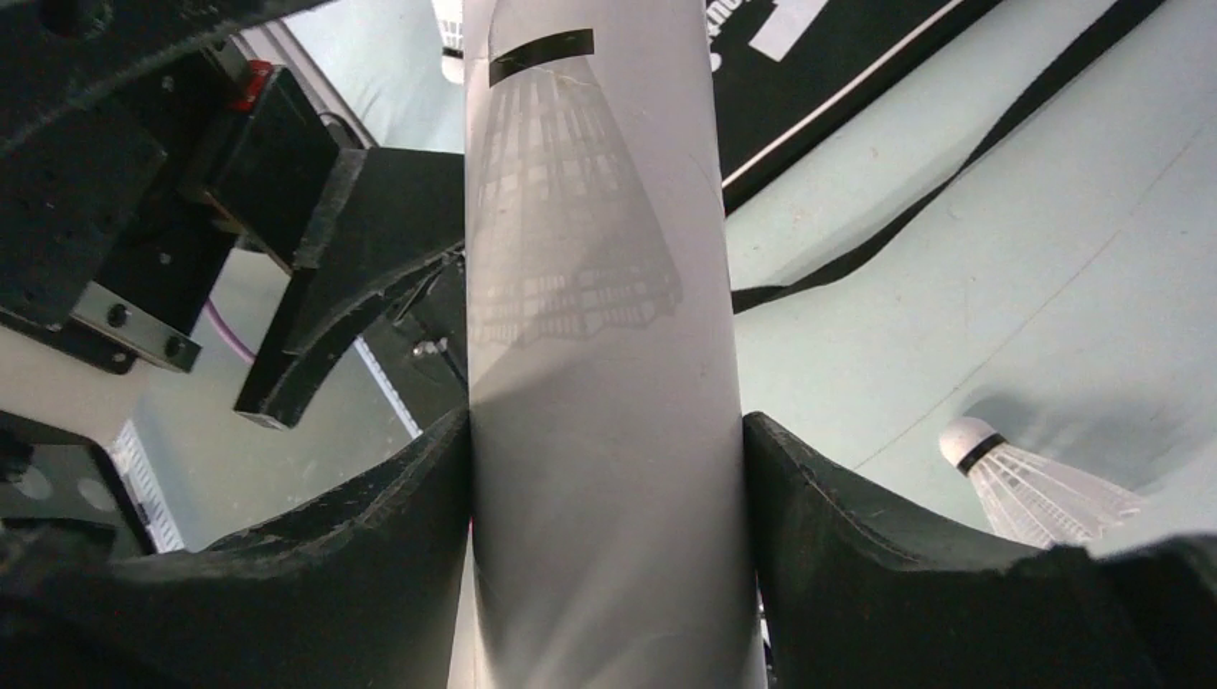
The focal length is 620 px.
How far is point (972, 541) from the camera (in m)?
0.069
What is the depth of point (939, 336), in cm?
33.0
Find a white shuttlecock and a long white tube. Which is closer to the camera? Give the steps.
White shuttlecock: pixel (1049, 505), depth ≈ 26.9 cm
Long white tube: pixel (610, 534), depth ≈ 11.1 cm
Compare the depths: 11.1 < 26.9
Closer to the camera: long white tube
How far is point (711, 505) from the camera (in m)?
0.117
